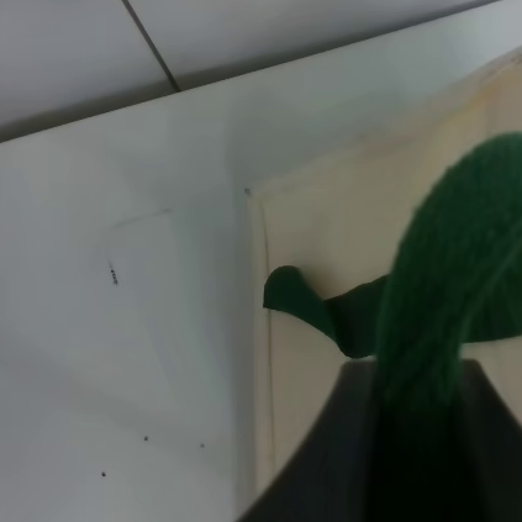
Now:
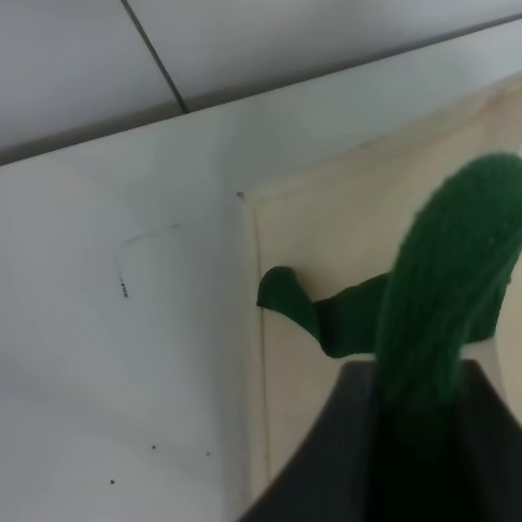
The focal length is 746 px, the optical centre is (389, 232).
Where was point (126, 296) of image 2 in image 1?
[117, 283]
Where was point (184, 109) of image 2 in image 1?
[176, 87]
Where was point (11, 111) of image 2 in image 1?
out of view
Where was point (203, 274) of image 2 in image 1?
[197, 259]
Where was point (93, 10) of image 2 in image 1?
out of view
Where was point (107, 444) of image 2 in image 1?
[102, 433]
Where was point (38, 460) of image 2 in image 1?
[32, 449]
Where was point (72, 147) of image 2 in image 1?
[61, 128]
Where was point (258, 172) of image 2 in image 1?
[253, 153]
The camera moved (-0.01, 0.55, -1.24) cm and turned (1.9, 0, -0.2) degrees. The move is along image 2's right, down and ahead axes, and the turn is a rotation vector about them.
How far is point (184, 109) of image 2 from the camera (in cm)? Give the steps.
In image 1: (176, 87)
Lens distortion: small
With the camera's turn undone = (176, 87) rotated by (-1.9, 0, 0.2) degrees = (178, 112)
Parallax in x = 178 − 184 = -6 px, too small to triangulate
Depth by eye ≈ 51.6 cm
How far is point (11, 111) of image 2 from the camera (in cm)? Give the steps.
In image 1: out of view, so can't triangulate
Depth by eye ≈ 46.0 cm
